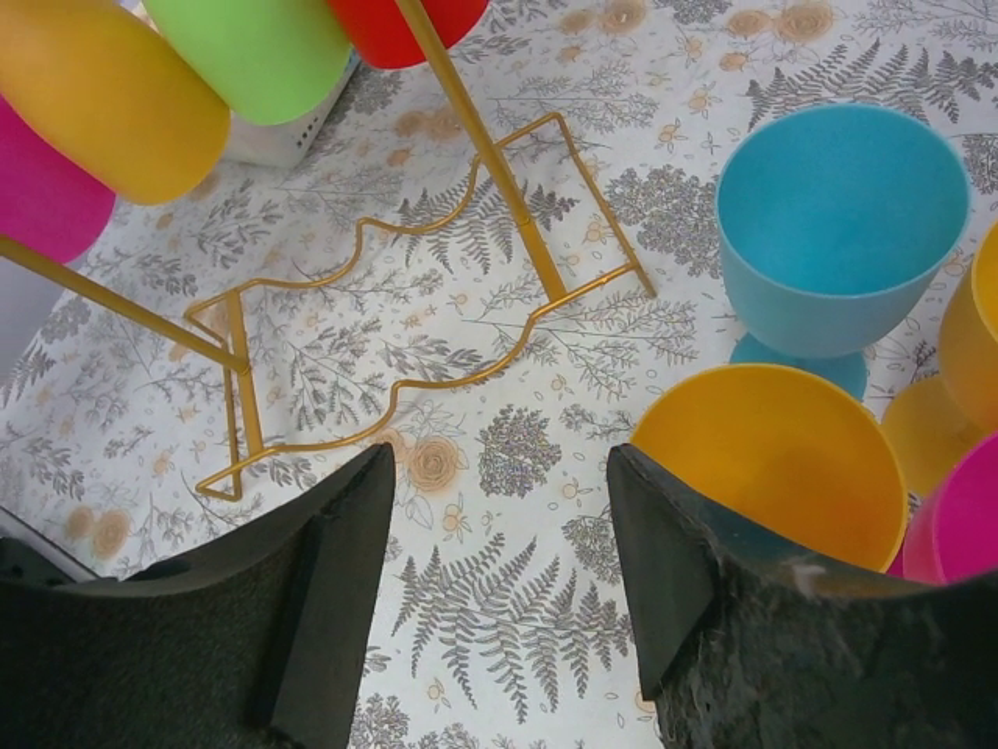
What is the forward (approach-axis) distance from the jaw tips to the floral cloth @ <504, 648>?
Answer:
It's 28 millimetres.
